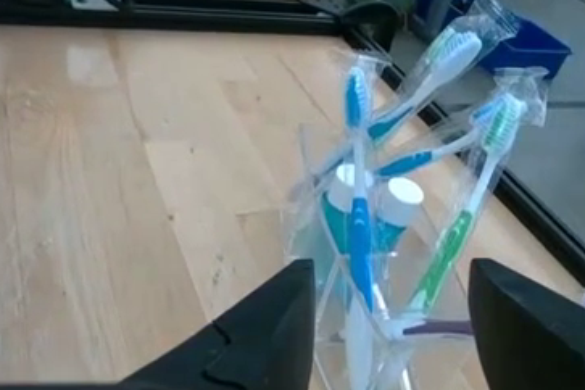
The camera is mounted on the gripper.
how far from the white cap near (400, 195) are the gripper tips right now
A. 19.3 cm
B. 34.2 cm
A.
The pale toothbrush near (497, 141) within 8 cm of the fingers' ends?
A. Yes
B. No
B.
